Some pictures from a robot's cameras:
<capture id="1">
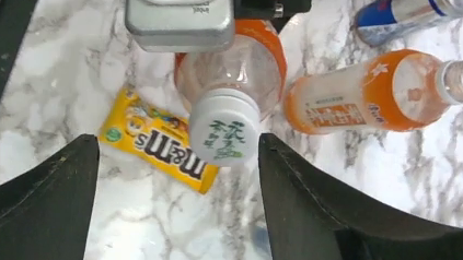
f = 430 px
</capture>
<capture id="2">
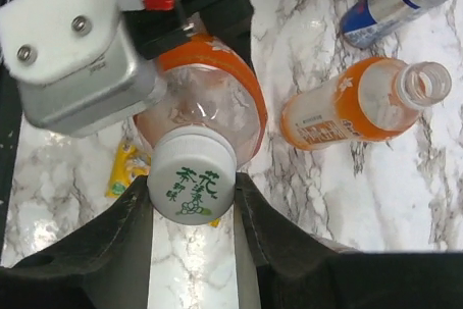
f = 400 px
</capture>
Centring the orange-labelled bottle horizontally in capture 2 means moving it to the left.
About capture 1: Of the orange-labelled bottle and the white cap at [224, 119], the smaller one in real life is the white cap.
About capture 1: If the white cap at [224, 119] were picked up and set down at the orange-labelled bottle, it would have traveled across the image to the right.
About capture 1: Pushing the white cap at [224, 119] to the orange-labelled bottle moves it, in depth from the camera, farther
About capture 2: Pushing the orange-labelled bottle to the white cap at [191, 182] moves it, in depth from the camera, closer
